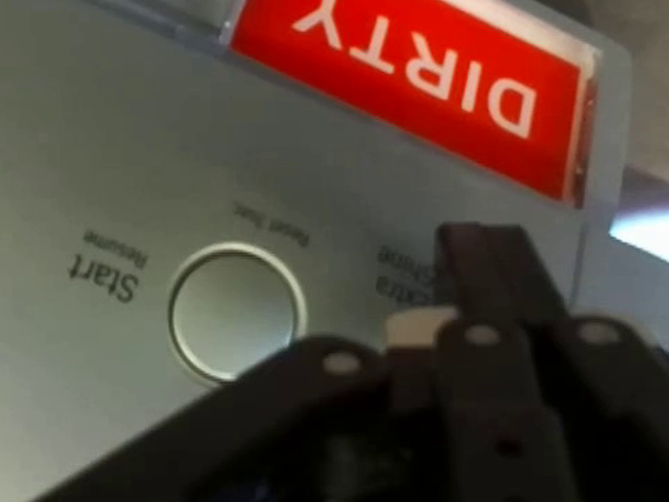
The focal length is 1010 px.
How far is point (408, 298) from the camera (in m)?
0.175
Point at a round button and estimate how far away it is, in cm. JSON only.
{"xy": [235, 301], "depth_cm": 16.4}
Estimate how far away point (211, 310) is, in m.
0.163
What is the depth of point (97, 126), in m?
0.167
